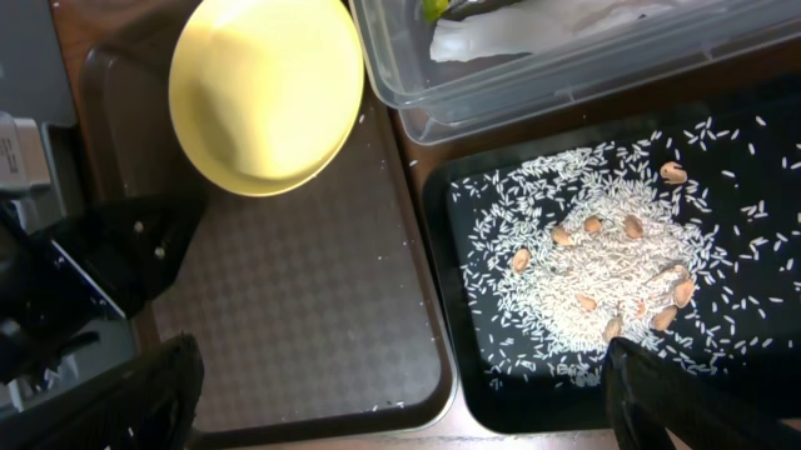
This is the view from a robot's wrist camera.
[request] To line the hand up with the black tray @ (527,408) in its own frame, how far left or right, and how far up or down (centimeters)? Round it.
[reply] 9 centimeters to the right, 17 centimeters down
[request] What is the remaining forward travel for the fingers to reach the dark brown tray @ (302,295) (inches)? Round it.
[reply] 9 inches
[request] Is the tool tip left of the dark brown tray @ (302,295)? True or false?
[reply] False
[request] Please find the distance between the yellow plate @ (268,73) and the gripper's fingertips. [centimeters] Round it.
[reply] 32 centimeters
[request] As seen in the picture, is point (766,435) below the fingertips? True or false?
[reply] True
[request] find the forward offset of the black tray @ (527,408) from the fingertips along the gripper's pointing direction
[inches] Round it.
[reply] 6 inches
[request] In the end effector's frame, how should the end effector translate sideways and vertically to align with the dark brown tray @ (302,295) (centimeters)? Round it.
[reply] 8 centimeters to the left, 13 centimeters down
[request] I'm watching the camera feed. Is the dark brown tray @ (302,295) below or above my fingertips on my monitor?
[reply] Above
